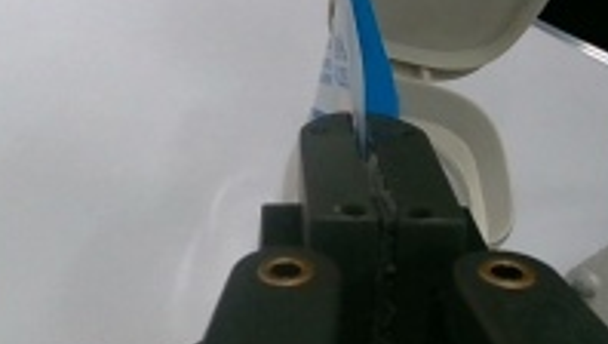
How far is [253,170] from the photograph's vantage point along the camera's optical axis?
0.344 m

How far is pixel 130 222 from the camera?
30.7 cm

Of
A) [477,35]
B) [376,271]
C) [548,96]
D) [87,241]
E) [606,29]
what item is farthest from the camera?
[606,29]

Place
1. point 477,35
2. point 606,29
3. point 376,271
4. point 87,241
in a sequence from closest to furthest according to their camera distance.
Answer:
point 376,271, point 477,35, point 87,241, point 606,29

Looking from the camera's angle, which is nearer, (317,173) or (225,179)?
(317,173)

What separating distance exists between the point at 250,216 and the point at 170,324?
2.69 inches

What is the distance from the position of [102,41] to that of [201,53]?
2.12 inches

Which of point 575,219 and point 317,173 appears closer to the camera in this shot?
point 317,173

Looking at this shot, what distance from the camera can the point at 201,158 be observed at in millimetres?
339

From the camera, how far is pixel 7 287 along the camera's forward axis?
0.273m

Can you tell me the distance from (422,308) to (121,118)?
27.8 centimetres

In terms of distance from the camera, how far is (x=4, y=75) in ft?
1.106

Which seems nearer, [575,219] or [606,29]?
[575,219]

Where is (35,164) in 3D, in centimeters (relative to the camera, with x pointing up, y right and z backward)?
(0.3, -12.5, -31.1)

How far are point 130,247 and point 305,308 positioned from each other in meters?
0.241

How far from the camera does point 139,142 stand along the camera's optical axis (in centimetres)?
33.5

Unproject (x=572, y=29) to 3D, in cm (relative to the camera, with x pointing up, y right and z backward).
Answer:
(31.8, 59.9, -147.9)

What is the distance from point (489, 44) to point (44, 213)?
0.666 ft

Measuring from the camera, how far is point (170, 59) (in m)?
0.374

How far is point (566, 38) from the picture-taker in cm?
149.7

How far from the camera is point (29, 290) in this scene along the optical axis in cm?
27.5

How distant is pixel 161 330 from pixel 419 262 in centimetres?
21.3

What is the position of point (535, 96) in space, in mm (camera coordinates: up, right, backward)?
(50, 155, -444)
